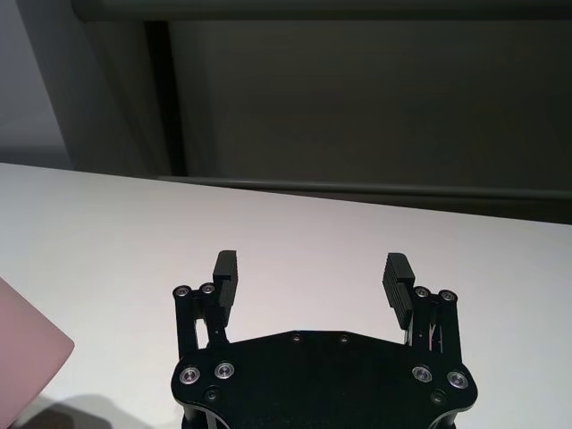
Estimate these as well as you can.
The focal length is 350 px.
Query: What distance separates the spot at (462, 200) from the camera in inches?
Result: roughly 32.0 inches
Query: What distance separates the spot at (540, 339) from the camera in inches?
Result: roughly 10.6 inches
Query: What distance separates the spot at (292, 165) from the camera in inches?
Result: roughly 38.0 inches
Query: What distance separates the spot at (58, 80) from the camera in inches?
Result: roughly 22.7 inches
Query: What distance separates the spot at (364, 365) from the camera in inches?
Result: roughly 4.2 inches
Query: What distance separates the spot at (370, 130) from the camera in inches?
Result: roughly 35.0 inches
Query: What's the depth to the spot at (181, 308) in inches?
Result: roughly 5.4 inches
Query: What's the as-the-crow-flies distance from the spot at (292, 165) to the spot at (181, 308) in inches?
Result: roughly 33.4 inches
